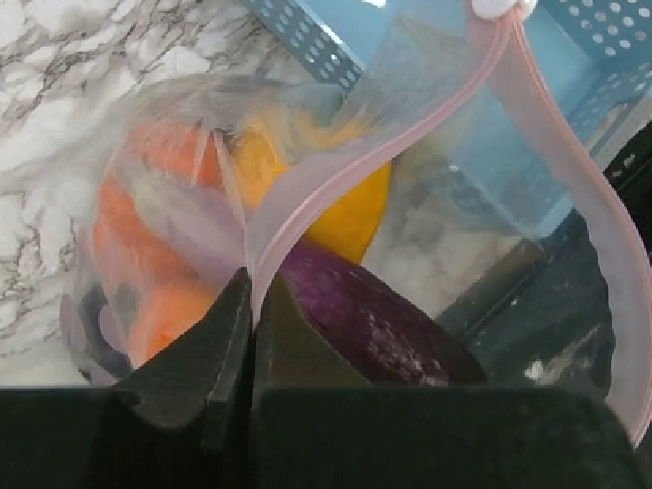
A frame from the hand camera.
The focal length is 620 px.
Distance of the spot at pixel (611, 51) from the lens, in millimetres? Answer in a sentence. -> The spot at pixel (611, 51) lies at roughly 502 millimetres from the camera.
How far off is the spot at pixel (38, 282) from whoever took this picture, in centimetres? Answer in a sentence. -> The estimated depth of the spot at pixel (38, 282) from the camera is 40.0 centimetres.
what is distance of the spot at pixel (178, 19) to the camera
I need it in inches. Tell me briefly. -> The depth of the spot at pixel (178, 19) is 17.0 inches.
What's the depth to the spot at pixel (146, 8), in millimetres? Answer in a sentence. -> The range from the camera to the spot at pixel (146, 8) is 427 millimetres.
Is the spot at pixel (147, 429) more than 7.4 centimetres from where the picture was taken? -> No
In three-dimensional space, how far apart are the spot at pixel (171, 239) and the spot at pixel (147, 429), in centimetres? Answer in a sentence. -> The actual distance between the spot at pixel (171, 239) and the spot at pixel (147, 429) is close to 19.6 centimetres.
